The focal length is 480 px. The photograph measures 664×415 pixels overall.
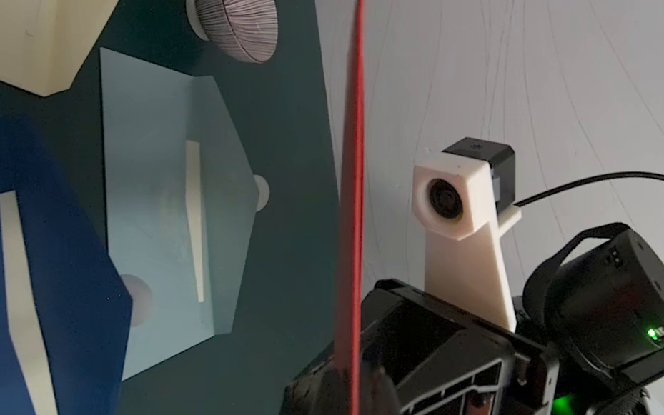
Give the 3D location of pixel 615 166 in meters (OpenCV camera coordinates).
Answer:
(0.428, -0.061, 0.702)

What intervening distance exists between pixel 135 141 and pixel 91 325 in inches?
5.40

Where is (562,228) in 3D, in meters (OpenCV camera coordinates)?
(0.356, 0.026, 0.732)

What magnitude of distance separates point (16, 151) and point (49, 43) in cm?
7.2

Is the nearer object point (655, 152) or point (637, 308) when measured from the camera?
point (637, 308)

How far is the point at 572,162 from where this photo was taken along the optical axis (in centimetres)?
72.2

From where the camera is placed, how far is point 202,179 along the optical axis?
0.449 m

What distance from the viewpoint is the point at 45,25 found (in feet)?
0.998

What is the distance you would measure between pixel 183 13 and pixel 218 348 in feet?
0.947

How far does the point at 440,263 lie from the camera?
0.238 m

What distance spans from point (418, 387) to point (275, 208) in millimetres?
396

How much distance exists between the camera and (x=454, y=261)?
9.10 inches

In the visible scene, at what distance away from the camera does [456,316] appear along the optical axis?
23.6cm

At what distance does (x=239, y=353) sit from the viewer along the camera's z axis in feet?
1.596

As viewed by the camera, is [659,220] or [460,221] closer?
[460,221]

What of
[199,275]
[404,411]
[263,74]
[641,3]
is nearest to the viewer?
[404,411]

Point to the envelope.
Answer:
[353, 194]

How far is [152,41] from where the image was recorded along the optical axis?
1.307ft
